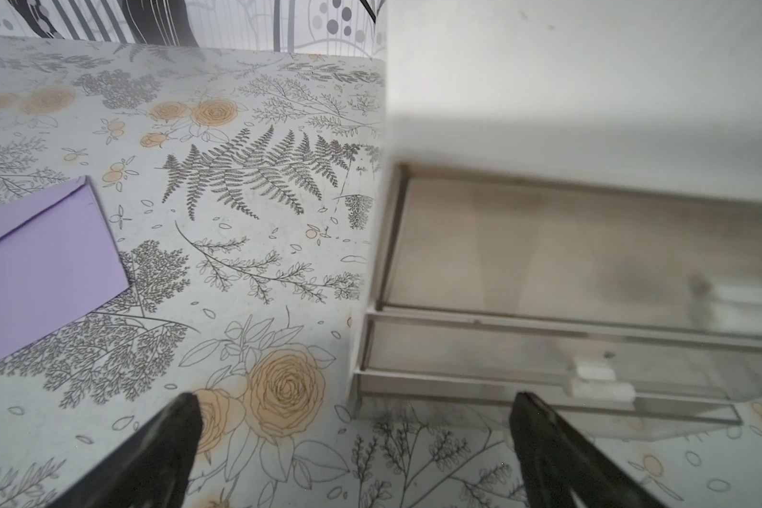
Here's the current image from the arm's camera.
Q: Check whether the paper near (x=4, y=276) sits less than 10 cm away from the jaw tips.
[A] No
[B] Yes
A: A
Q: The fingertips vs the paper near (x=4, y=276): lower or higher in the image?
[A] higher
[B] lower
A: B
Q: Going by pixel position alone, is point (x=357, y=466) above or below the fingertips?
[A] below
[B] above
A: A
